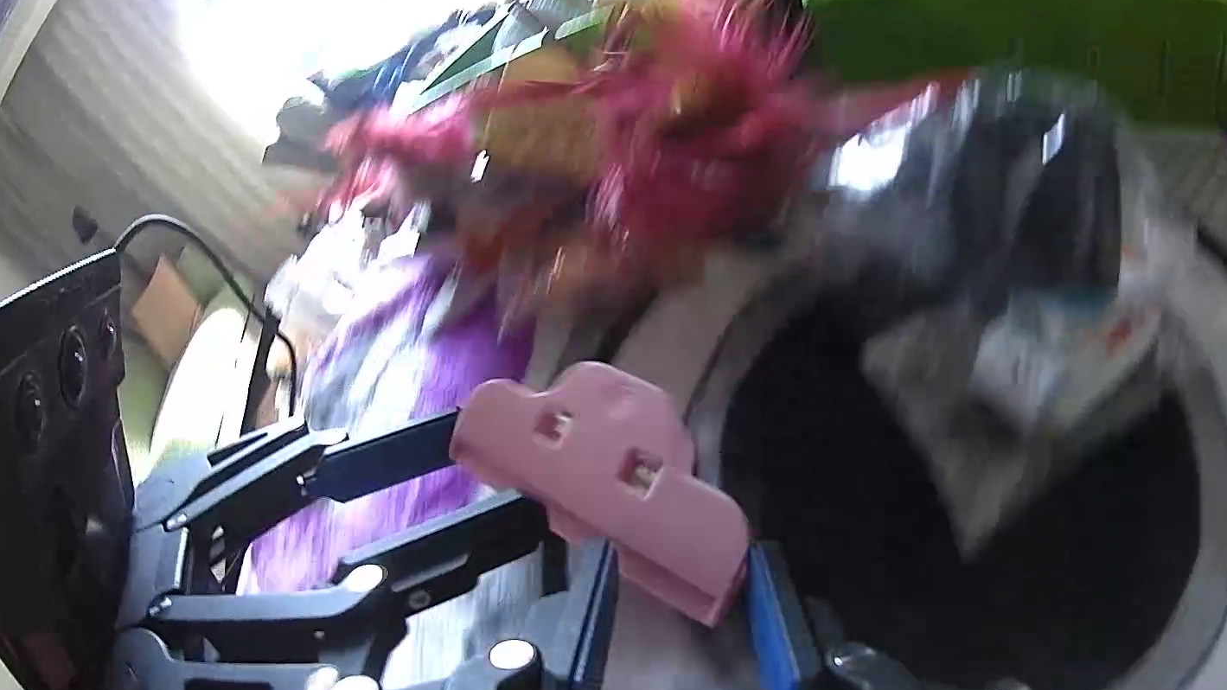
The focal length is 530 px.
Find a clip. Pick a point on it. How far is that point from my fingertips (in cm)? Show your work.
Where the fingertips would meet: pixel (684, 567), depth ≈ 12.9 cm
Clip: pixel (609, 464), depth ≈ 13.0 cm
Forward = object depth − fingertip depth = 13.0 − 12.9 = 0.1 cm
Right of the fingertips ≈ -1.9 cm
Down from the fingertips ≈ -2.6 cm
Distance = √(forward² + right² + down²) = √(0.1² + (-1.9)² + (-2.6)²) = 3.2 cm
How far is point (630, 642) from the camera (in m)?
0.142
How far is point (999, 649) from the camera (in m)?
0.099
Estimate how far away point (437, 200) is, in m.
0.230
